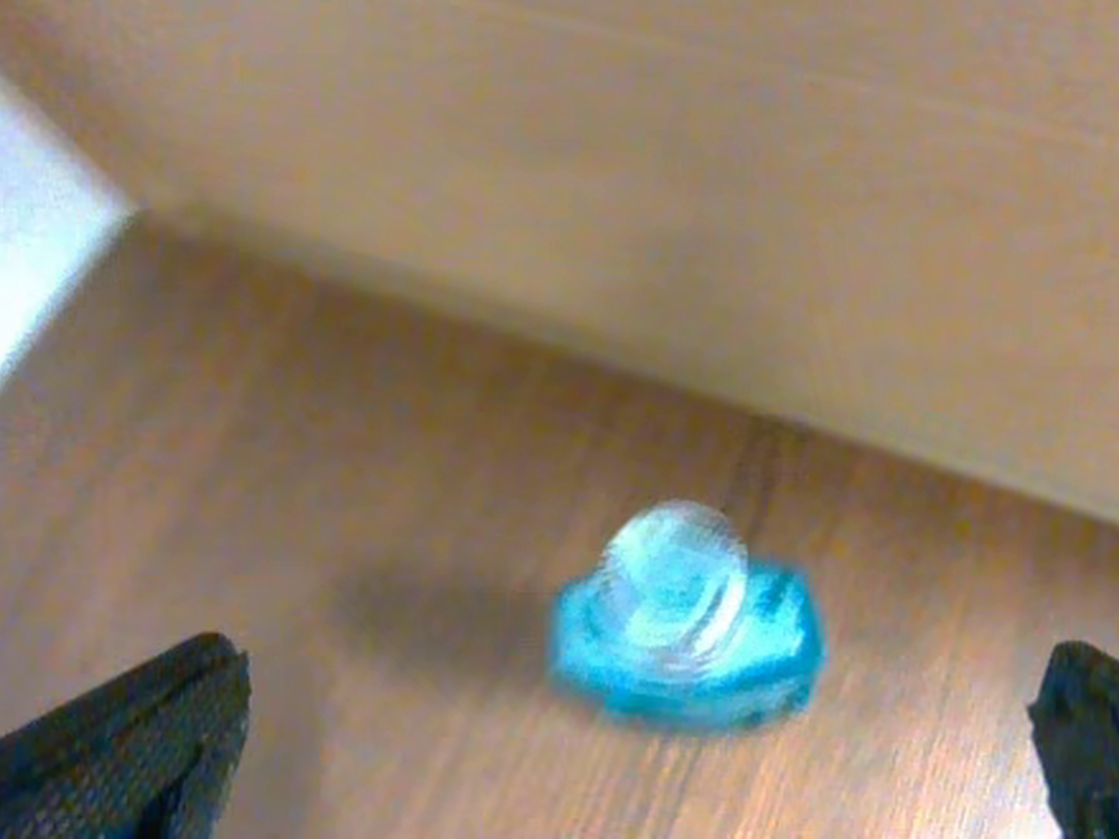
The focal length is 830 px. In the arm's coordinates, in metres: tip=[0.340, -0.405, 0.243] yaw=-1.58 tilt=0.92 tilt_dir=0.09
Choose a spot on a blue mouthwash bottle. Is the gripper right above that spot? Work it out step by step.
Blue mouthwash bottle: at (687, 647)
Where the gripper would land: (729, 777)
Offset right in the image ~ -0.008 m
Offset up in the image ~ 0.033 m
Image right, in the arm's axes = (cos(yaw), sin(yaw)) = (cos(-1.58), sin(-1.58)) = (-0.009, -1.000)
Image up, in the arm's axes = (-sin(yaw), cos(yaw)) = (1.000, -0.009)
Move = offset right * image right + offset up * image up = -0.008 * (-0.009, -1.000) + 0.033 * (1.000, -0.009) = (0.033, 0.008) m
Goal = tip + move = (0.340, -0.405) + (0.033, 0.008) = (0.373, -0.397) m
Distance to move = sqrt(0.033**2 + 0.008**2) = 0.034 m
Lined up (within 0.02 m)? 0.034 >= 0.02, so no
